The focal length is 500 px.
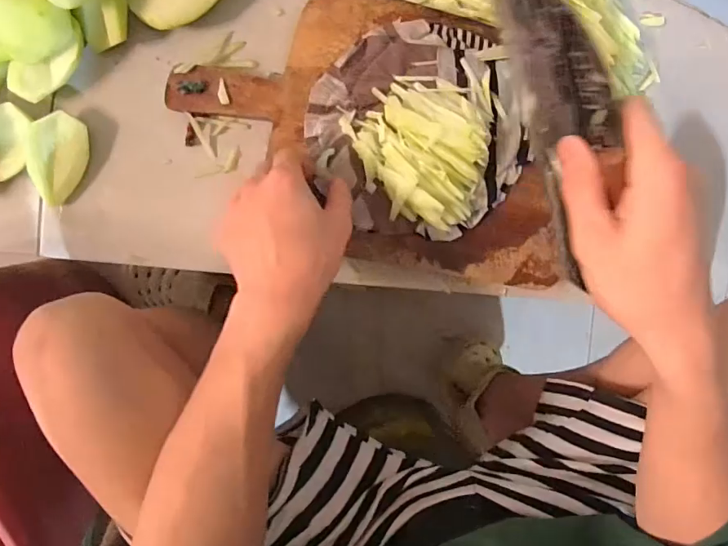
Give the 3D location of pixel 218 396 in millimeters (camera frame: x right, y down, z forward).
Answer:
(-90, 75, 293)

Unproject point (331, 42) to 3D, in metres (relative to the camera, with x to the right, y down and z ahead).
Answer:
(-0.031, -0.197, 0.398)

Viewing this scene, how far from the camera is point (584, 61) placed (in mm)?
201

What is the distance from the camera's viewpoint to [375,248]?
1.404 ft

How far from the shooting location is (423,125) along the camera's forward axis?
392 millimetres

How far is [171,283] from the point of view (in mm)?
691

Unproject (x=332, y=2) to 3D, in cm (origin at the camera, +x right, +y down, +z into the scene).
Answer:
(-3.3, -23.5, 39.1)

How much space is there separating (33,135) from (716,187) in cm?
74.8

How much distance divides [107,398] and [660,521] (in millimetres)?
373

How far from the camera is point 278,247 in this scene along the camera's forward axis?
12.83 inches

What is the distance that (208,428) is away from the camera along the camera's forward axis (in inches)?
11.07

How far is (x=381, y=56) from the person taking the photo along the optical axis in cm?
39.4

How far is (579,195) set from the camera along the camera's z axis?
0.751 feet

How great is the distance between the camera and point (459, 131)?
1.292 feet
